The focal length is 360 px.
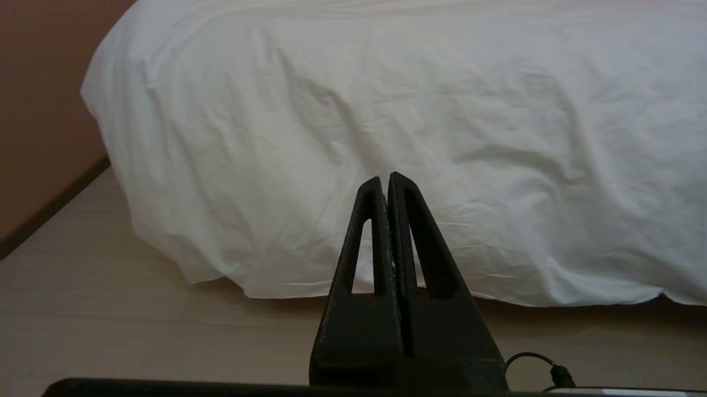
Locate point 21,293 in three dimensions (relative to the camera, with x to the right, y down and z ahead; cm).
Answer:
(-87.9, 23.9, 94.4)

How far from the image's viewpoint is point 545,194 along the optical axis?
53.6 cm

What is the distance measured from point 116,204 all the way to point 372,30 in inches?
43.63

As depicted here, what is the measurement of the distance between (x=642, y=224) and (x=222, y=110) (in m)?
0.652

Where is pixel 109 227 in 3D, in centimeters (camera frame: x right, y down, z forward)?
(-77.4, 8.1, 113.0)

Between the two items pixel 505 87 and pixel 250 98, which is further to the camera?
pixel 250 98

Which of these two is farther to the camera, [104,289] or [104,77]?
[104,289]

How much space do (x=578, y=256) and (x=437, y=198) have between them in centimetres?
24.6

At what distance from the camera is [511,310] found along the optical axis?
0.835 metres

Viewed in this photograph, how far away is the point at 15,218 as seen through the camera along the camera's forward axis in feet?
3.575

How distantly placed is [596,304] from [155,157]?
77.3cm

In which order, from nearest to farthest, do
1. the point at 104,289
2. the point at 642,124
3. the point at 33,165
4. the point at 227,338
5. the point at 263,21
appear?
the point at 642,124 → the point at 263,21 → the point at 227,338 → the point at 104,289 → the point at 33,165

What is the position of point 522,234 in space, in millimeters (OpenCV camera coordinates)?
(251, 47, 542)

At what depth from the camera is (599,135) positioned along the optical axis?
0.503 meters

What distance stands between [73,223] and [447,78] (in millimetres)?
1250

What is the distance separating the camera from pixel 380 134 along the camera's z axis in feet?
1.746

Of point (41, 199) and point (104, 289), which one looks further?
point (41, 199)

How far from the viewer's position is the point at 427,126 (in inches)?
20.63

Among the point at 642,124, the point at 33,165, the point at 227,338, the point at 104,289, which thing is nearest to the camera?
the point at 642,124

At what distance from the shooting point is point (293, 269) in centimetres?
63.3

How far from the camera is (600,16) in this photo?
555 mm

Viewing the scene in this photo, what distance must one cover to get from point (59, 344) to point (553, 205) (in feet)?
3.499

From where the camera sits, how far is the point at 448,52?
0.528 metres
